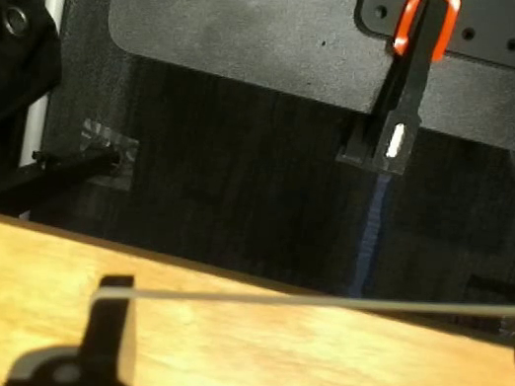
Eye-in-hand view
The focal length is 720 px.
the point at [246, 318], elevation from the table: 0 mm
